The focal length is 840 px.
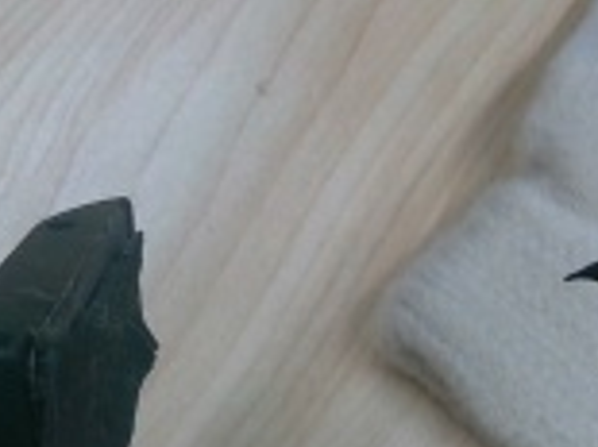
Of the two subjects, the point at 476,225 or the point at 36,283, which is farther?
the point at 476,225

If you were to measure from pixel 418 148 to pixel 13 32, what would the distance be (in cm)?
10.1

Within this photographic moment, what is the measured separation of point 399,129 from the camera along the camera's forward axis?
0.208 m

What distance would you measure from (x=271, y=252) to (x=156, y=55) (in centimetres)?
5.9

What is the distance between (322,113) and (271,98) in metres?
0.013

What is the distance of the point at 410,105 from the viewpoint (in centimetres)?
21.1

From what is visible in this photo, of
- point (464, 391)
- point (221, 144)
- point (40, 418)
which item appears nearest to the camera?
point (40, 418)

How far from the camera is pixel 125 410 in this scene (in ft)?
0.312

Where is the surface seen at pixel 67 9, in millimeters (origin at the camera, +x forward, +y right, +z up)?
(209, -57, 52)

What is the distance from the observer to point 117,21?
0.210 metres

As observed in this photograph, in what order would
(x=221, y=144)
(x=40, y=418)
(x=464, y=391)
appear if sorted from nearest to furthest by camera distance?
(x=40, y=418), (x=464, y=391), (x=221, y=144)

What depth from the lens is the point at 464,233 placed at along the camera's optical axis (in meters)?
0.178

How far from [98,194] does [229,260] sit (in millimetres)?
33

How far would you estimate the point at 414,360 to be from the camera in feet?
0.563

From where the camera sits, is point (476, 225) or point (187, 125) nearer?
point (476, 225)

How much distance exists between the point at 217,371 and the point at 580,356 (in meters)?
0.075

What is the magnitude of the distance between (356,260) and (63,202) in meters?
0.066

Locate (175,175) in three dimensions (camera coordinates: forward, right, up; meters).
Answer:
(0.192, -0.028, 0.011)

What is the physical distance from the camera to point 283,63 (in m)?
0.211

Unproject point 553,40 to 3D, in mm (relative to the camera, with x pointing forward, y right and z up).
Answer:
(229, 69, 50)

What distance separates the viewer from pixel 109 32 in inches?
8.20

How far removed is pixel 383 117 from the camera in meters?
0.209

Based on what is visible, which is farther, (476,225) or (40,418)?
(476,225)
